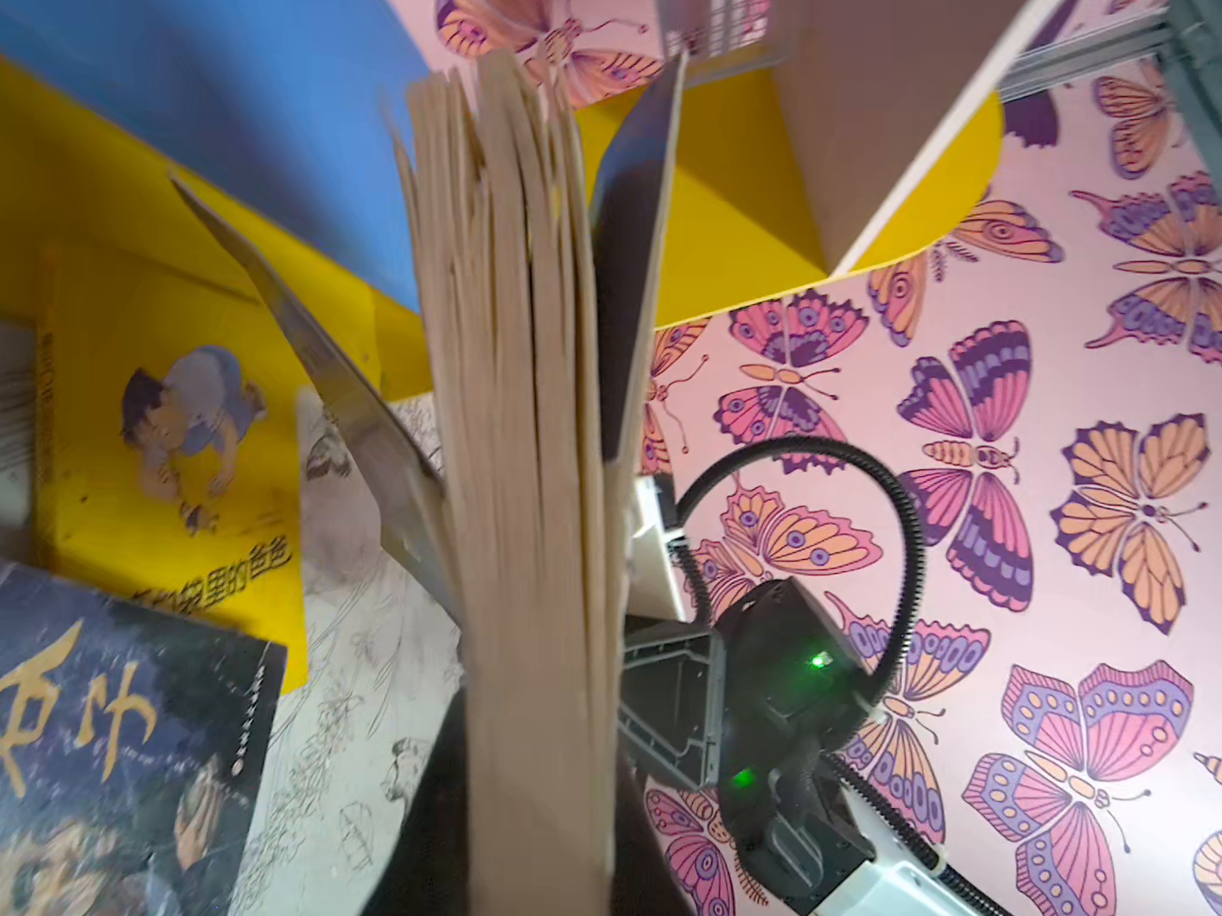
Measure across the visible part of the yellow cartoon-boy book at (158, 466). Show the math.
True span ~ 14.1 cm
Edge pixels: (37, 466), (298, 467)
Span in pixels = sqrt((298 - 37)**2 + (467 - 466)**2) = 261 px
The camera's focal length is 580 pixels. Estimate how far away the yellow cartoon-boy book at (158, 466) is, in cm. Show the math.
Distance from the camera = focal length * true span / span in pixels = 580 * 14.1 / 261 = 31.3 cm
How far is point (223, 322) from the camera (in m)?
0.330
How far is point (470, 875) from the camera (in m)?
0.065
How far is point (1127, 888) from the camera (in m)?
0.596
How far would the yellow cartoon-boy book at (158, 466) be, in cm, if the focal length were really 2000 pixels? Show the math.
Distance from the camera = focal length * true span / span in pixels = 2000 * 14.1 / 261 = 108.0 cm
